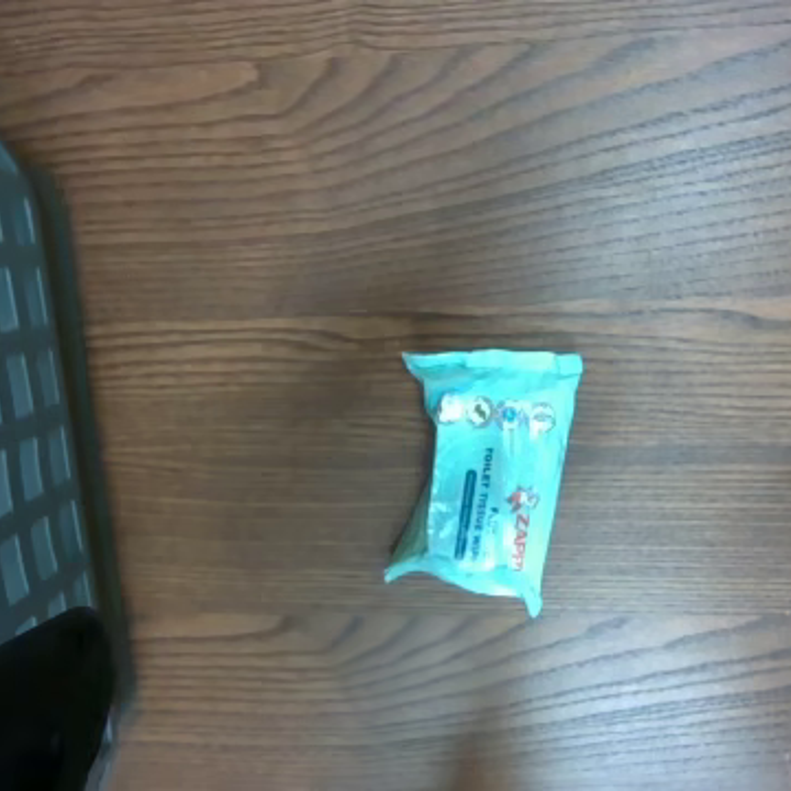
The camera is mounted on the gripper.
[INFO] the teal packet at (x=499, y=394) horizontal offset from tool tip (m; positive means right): 0.011
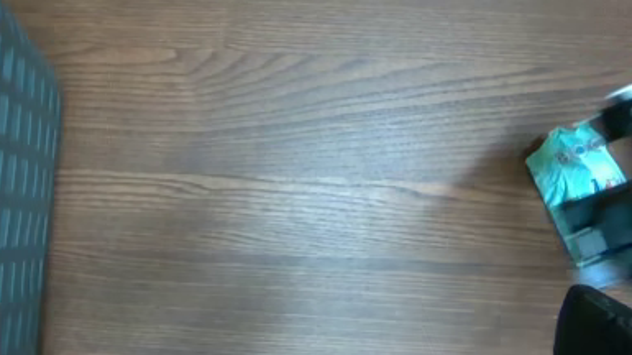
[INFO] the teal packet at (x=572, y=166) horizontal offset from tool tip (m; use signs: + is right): 0.213
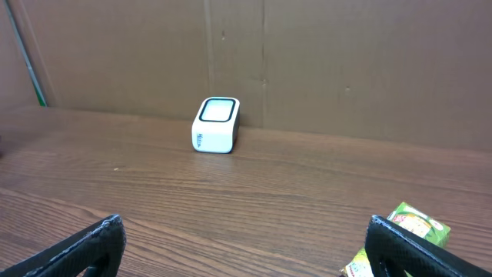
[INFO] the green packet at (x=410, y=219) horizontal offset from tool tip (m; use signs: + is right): 0.190
